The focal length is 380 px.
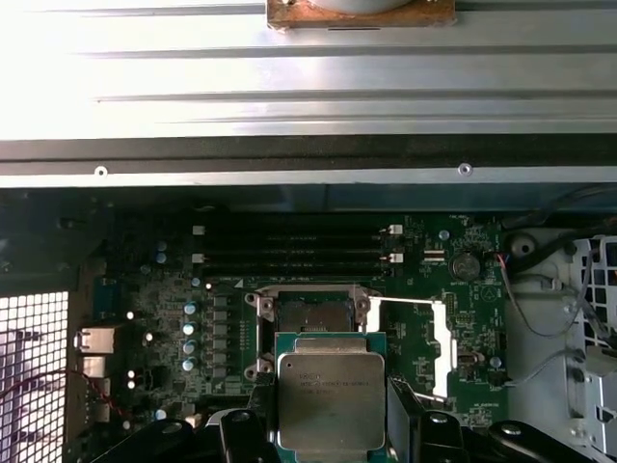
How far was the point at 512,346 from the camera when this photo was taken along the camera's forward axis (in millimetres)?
295

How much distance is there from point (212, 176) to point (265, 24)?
243 millimetres

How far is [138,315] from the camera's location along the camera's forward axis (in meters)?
0.29

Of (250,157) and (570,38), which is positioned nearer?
(250,157)

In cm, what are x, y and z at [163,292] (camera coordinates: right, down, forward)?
(-11.1, 4.3, 29.0)

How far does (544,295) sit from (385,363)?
22.1 centimetres

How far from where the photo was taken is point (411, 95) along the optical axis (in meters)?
0.32

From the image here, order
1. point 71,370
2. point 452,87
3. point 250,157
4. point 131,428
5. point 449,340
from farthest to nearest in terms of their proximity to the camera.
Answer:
point 452,87, point 131,428, point 71,370, point 449,340, point 250,157

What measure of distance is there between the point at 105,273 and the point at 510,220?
30.5 cm

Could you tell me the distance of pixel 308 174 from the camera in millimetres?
142

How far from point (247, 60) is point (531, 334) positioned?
322 mm

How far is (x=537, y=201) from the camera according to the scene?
23.4cm

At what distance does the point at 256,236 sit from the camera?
0.955 ft

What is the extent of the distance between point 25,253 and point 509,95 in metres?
0.36

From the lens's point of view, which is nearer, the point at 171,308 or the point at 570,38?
the point at 171,308

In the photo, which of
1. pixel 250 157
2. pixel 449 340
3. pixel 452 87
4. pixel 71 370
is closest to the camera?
pixel 250 157

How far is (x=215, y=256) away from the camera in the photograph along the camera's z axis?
28.8cm

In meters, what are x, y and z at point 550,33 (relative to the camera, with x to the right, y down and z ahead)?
(0.207, -0.173, 0.322)

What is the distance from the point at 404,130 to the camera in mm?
315

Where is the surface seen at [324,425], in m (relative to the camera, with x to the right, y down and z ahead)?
(0.006, 0.072, 0.144)

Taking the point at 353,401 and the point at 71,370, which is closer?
the point at 353,401

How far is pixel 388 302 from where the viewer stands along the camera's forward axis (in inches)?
11.28

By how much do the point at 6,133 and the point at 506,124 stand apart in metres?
0.42
